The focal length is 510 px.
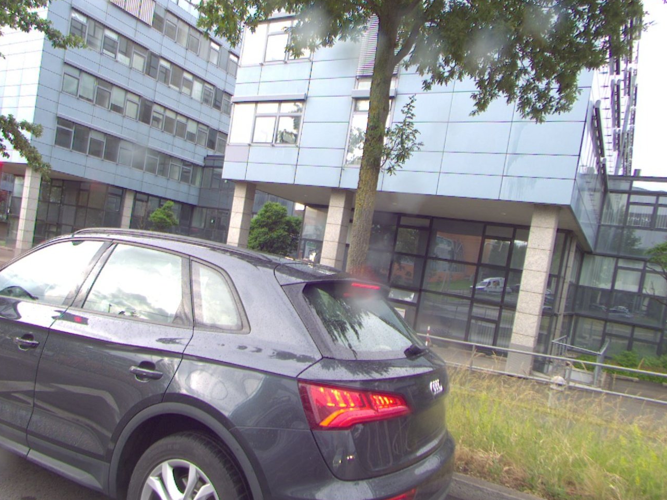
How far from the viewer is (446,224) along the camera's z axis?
79.9 ft

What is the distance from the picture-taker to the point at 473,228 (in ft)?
78.0

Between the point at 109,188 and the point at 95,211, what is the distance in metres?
1.95

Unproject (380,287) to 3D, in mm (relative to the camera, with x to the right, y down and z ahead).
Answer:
(268, 212, 3022)

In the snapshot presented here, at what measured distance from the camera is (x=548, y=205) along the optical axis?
1686cm

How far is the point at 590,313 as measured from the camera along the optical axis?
96.4 ft

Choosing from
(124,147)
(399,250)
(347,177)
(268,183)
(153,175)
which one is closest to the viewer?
(347,177)

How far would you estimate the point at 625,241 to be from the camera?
29.0 metres

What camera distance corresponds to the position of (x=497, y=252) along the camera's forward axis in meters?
26.9

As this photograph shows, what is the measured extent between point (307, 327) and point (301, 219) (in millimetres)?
29920

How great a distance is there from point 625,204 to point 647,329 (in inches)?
253

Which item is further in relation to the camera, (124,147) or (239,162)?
(124,147)

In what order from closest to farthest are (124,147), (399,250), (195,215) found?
(399,250) → (124,147) → (195,215)

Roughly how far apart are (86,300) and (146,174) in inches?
1516

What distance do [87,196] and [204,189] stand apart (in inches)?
377

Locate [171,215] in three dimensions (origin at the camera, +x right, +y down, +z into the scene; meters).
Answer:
(-11.86, -2.41, 36.50)

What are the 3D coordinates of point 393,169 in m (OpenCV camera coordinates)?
(0.70, -0.93, 6.32)

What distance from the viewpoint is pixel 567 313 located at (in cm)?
2533

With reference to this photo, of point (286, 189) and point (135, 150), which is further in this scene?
point (135, 150)

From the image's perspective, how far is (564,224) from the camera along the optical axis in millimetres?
20446

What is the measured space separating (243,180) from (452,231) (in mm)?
9784

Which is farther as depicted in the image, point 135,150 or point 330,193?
point 135,150

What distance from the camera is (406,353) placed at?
8.82 feet
